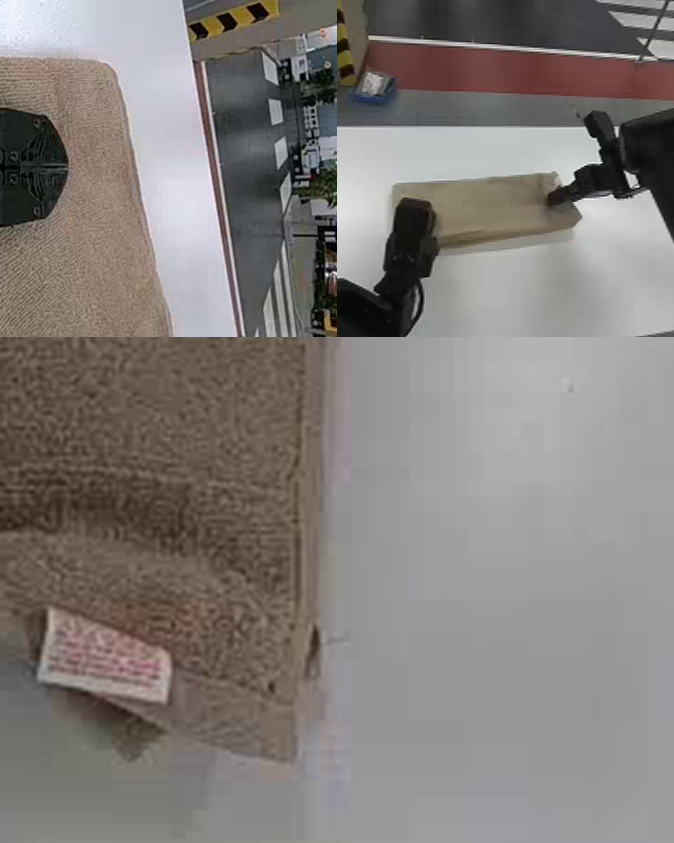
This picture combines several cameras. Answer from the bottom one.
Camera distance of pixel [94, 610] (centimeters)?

I'd say 18.4 cm.

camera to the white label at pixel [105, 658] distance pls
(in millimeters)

Its depth is about 173 mm.

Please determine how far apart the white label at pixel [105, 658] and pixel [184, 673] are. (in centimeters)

About 2.4 cm, straight-line.

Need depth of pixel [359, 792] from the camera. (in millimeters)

That's 224 mm.

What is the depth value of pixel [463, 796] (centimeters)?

Maybe 23.6 cm.

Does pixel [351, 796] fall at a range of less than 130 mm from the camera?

nope

